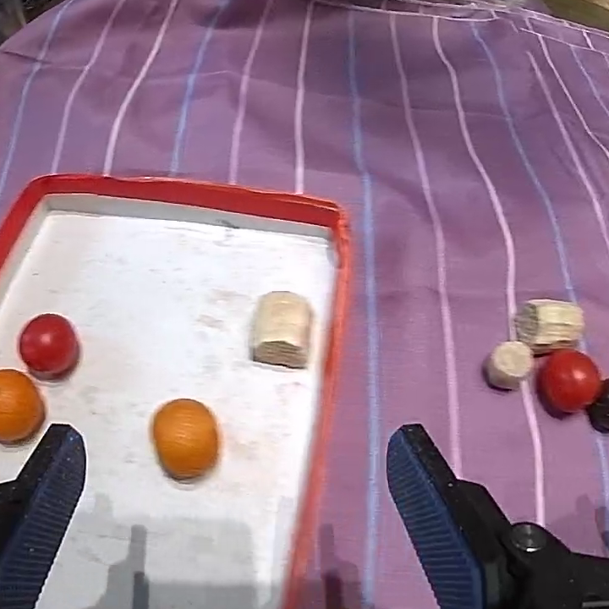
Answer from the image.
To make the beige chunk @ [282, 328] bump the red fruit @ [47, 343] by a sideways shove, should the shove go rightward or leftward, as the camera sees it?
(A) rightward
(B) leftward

(B) leftward

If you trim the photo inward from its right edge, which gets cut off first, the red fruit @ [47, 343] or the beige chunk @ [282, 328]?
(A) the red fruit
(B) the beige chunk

(B) the beige chunk

